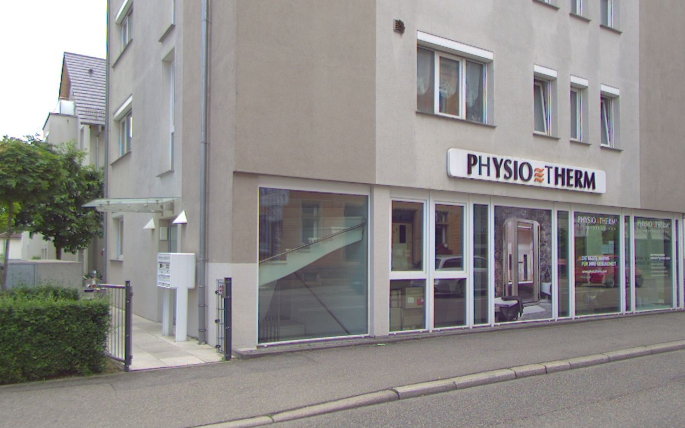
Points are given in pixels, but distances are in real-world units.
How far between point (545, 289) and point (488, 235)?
219 centimetres

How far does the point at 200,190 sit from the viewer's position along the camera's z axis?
8.56 metres

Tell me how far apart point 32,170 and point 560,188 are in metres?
10.3

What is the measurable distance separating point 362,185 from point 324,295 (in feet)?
7.70

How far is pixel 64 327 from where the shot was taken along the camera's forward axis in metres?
6.04

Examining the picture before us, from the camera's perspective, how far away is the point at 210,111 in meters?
8.51

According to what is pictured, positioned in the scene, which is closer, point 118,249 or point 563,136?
point 563,136

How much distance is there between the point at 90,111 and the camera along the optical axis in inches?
900

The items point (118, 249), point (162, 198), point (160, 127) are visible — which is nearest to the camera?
point (162, 198)

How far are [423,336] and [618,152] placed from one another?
7895 mm

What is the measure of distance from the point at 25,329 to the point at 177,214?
12.9 feet

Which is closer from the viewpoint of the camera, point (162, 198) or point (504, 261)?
point (162, 198)

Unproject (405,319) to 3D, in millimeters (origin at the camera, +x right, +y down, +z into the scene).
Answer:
(1142, 1866, 9865)

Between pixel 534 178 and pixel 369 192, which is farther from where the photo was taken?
pixel 534 178

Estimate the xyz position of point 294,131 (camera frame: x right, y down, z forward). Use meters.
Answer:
(-0.75, -1.23, 8.36)

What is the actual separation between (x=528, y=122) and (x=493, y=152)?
4.54 ft

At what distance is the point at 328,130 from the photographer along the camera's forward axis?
28.7ft

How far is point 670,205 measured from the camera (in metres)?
14.9

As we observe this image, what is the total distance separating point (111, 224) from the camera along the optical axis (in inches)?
601

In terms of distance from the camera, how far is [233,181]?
7847 mm

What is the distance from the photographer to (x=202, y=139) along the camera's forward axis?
28.3 ft

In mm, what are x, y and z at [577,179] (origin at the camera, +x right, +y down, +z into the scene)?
(5193, -724, 12311)

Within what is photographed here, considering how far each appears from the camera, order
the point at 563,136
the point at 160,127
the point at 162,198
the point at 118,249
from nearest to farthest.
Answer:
the point at 162,198
the point at 160,127
the point at 563,136
the point at 118,249
